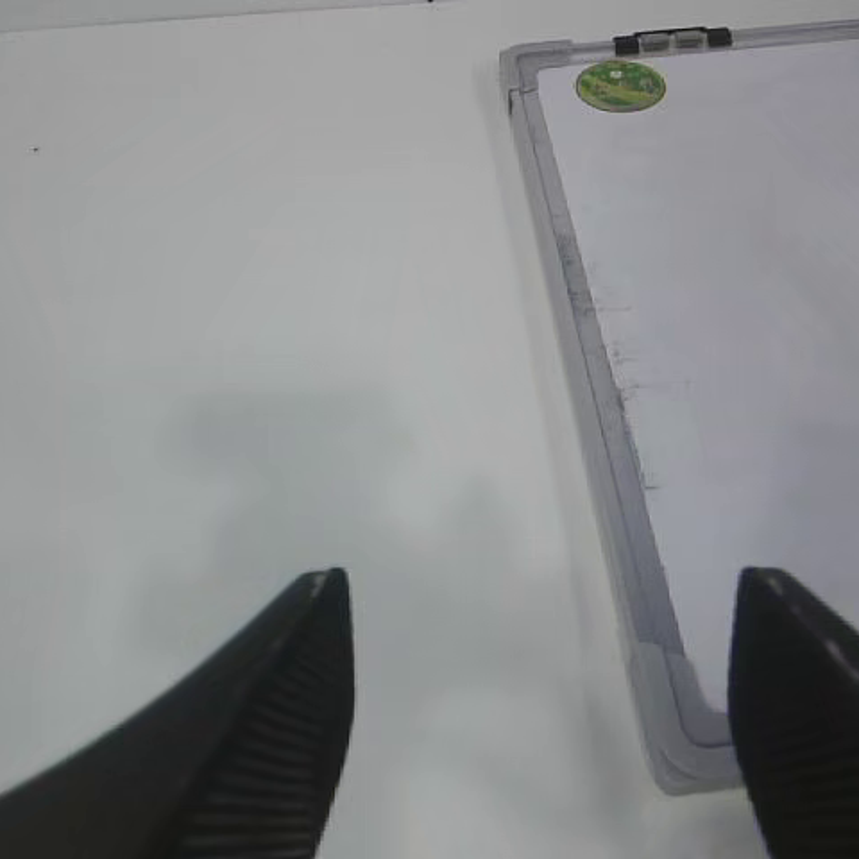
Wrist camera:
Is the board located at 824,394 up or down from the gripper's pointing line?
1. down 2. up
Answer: 1
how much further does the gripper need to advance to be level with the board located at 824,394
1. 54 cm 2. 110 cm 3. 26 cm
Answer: 3
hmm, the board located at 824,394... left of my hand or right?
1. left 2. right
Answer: 2
